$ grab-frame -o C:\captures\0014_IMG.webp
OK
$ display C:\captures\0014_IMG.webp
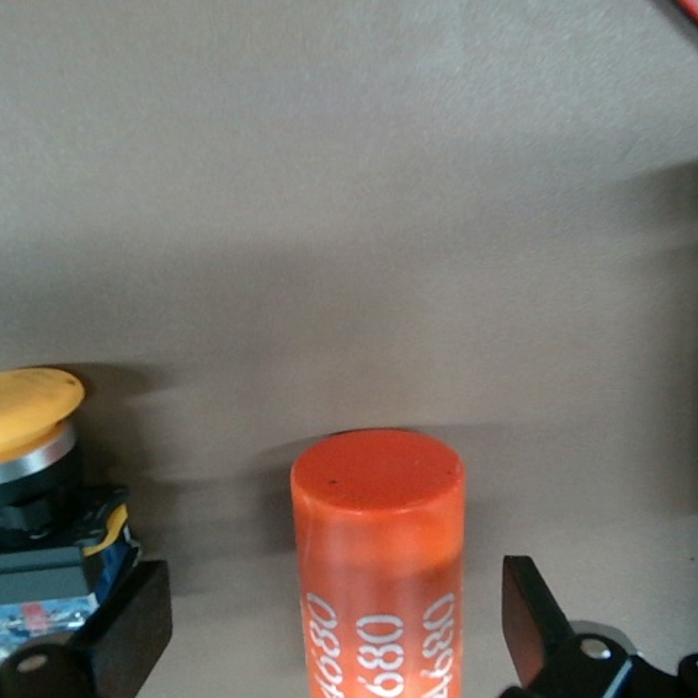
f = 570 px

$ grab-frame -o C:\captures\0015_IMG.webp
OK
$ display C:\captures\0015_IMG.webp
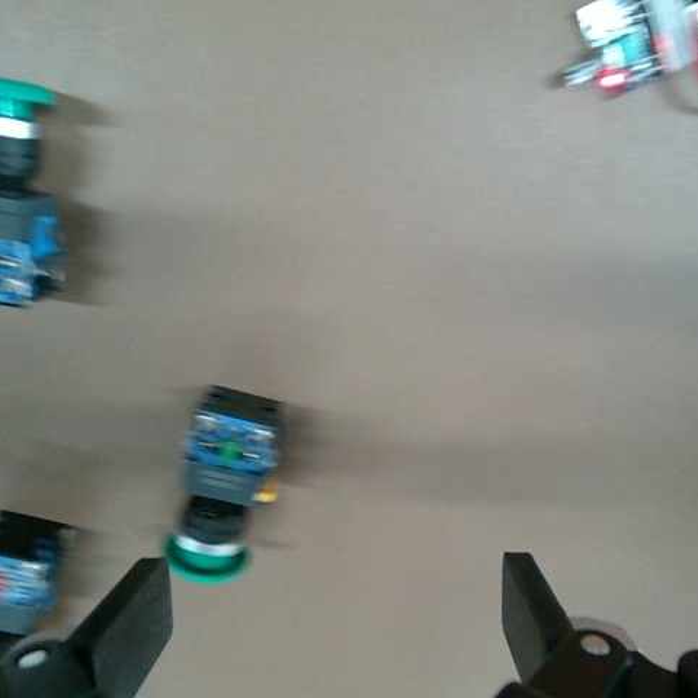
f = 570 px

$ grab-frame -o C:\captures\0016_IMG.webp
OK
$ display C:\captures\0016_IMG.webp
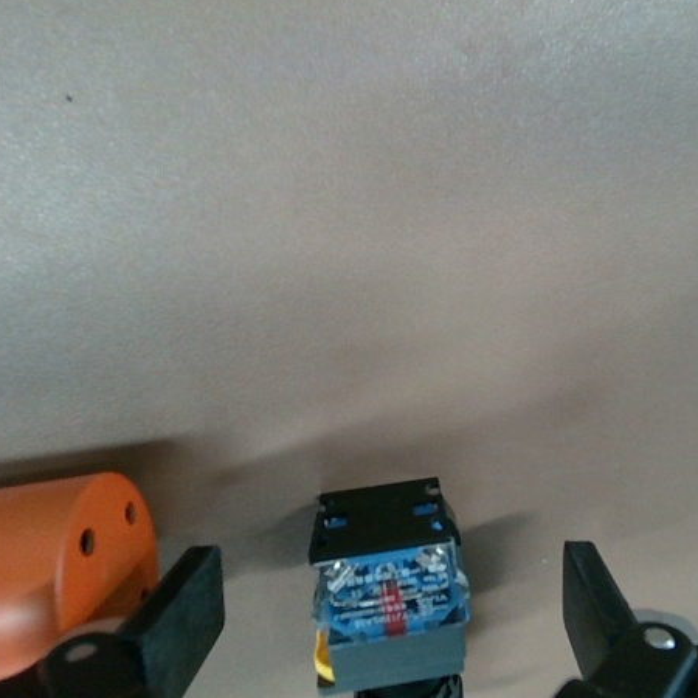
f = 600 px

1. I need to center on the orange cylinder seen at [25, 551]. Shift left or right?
Going by the photo, left.
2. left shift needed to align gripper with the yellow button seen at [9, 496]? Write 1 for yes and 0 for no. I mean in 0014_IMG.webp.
1
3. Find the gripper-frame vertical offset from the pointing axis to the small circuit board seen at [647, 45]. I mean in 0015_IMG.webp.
Offset is 175 mm up.
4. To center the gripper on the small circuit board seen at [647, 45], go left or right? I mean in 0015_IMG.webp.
Easy: right.
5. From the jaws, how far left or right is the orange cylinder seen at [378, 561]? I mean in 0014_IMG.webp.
Just about 11 mm right.
